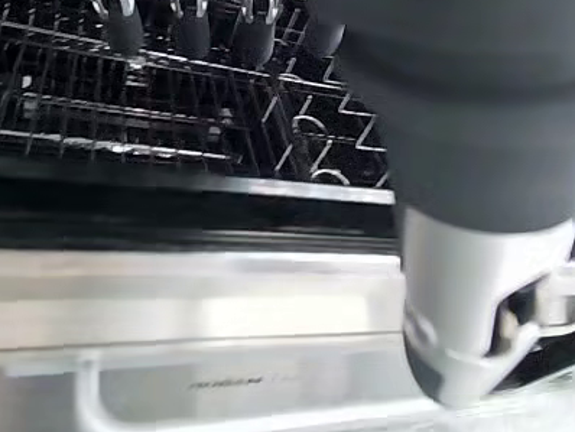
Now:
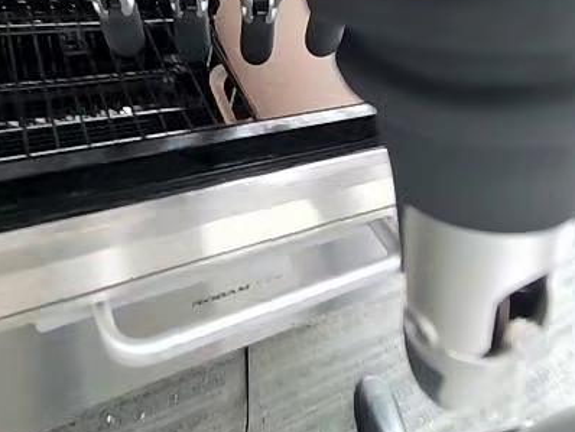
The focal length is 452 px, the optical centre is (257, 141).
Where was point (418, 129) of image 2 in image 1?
on the gripper
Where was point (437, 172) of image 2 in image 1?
on the gripper
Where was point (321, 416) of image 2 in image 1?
out of view
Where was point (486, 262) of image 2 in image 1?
on the gripper
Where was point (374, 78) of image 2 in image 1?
on the gripper
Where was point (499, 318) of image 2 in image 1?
on the gripper
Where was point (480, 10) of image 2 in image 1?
on the gripper
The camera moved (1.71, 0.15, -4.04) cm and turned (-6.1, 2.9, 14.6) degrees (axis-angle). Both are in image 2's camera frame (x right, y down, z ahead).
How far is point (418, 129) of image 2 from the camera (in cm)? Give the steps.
Match in image 1: it moves with the camera, so can't triangulate
Estimated depth ≈ 6.6 cm
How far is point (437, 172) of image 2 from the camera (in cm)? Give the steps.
Match in image 1: it moves with the camera, so can't triangulate
Estimated depth ≈ 7.0 cm
